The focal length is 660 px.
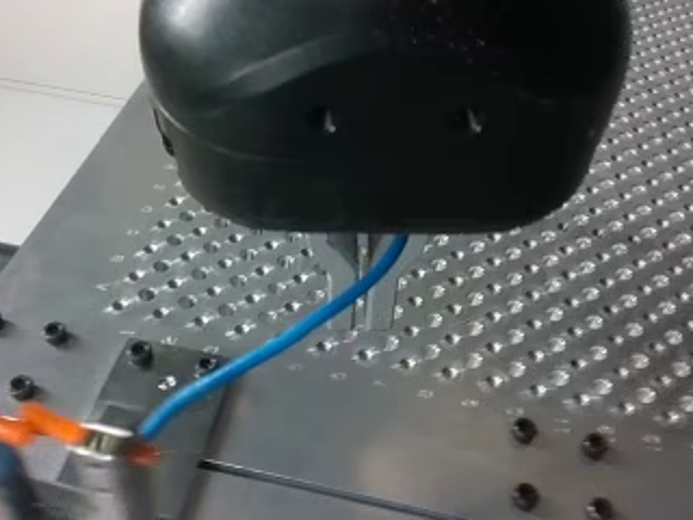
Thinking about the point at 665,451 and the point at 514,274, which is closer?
the point at 665,451

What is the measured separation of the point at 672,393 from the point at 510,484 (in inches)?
3.96

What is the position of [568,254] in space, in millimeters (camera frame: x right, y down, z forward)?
(124, -3, 376)

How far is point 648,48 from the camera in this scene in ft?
1.880

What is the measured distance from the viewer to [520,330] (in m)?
0.333

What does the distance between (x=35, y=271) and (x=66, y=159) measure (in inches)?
50.33

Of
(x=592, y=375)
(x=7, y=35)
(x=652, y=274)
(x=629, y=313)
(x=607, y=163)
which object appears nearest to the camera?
(x=592, y=375)

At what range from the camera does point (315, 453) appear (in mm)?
270

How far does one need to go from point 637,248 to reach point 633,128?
13.1cm

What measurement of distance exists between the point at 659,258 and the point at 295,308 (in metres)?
0.212

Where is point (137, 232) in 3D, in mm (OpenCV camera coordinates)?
(-112, -15, 349)

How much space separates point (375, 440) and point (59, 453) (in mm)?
128

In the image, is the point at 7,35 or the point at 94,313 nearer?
the point at 94,313

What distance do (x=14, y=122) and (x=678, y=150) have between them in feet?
4.954

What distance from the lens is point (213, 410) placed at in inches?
10.79

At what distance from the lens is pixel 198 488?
9.96 inches

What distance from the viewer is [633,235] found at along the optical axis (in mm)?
395

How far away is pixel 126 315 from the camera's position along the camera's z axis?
309 mm

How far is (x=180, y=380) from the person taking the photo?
0.923ft

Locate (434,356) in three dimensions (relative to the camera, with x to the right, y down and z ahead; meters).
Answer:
(0.042, 0.046, 0.315)

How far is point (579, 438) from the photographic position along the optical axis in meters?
0.292

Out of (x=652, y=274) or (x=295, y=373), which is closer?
(x=295, y=373)

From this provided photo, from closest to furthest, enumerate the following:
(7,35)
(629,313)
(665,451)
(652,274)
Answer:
(665,451)
(629,313)
(652,274)
(7,35)
